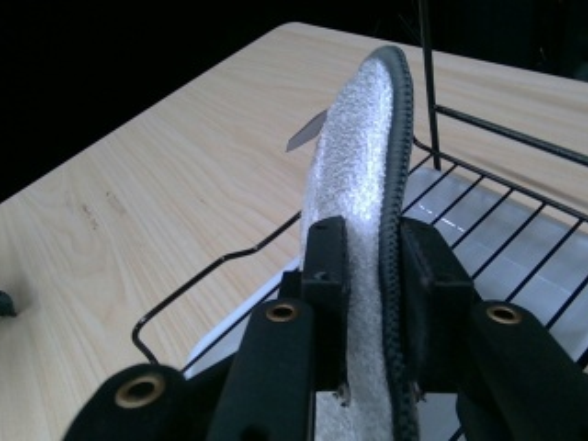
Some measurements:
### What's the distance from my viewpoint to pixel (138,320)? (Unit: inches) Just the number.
10.7

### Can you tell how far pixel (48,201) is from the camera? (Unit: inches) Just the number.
16.6

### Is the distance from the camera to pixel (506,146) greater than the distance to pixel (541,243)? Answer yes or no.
Yes

